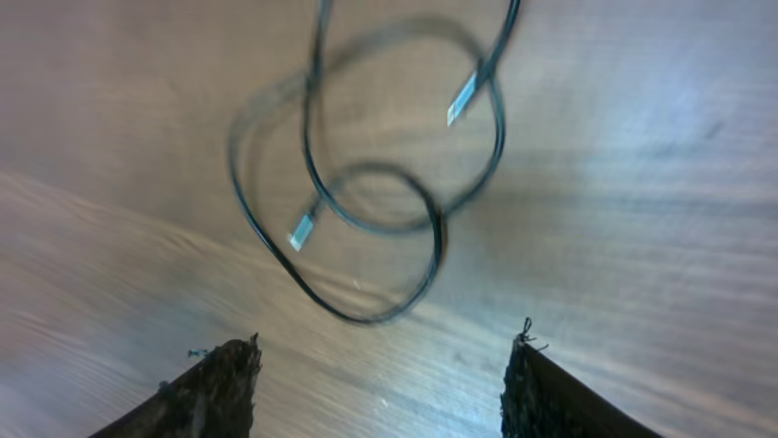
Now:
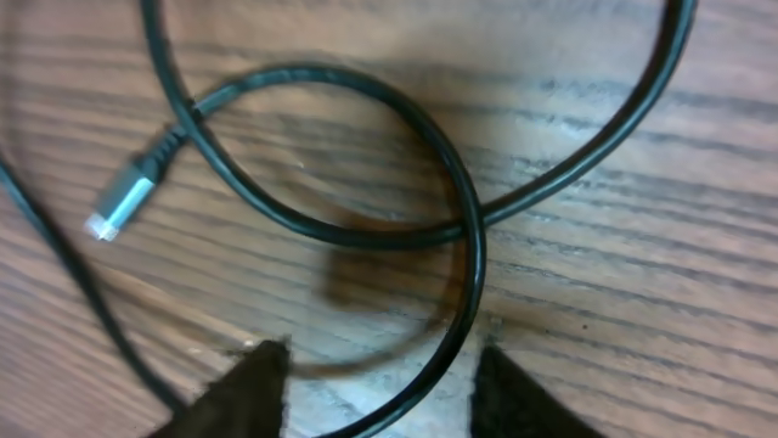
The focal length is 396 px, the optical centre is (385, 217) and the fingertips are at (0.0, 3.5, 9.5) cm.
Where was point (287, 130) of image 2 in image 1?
[363, 196]
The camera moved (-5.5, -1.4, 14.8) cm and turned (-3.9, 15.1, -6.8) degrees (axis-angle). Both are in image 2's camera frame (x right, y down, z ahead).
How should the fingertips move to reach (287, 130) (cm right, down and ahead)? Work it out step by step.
Match in image 1: (363, 196)
Lens distortion: small
Without the rotation = (363, 196) rotated by (3.9, -15.1, 6.8) degrees = (258, 158)
Disparity in x = 258 - 287 = -29 px
Pixels from centre = 258 - 385 = -127 px
Depth = (focal length × move right - pixels from centre × move ahead) / disparity = (396 × (-5.5) - (-127) × 14.8) / (-29) = (-2178 - (-1879.6)) / (-29) = -298.4 / (-29) = 10.3 cm
Right of the camera = (x - centre x) × depth / focal length = (287 - 385) × 10.3 / 396 = -2.5 cm
Down from the camera = (y - centre y) × depth / focal length = (130 - 217) × 10.3 / 396 = -2.3 cm
Offset = (right, down, depth) - fingertips = (-2.5, -2.3, 10.3) - (0.0, 3.5, 9.5) = (-2.5, -5.8, 0.8) cm
Between the fingers? no
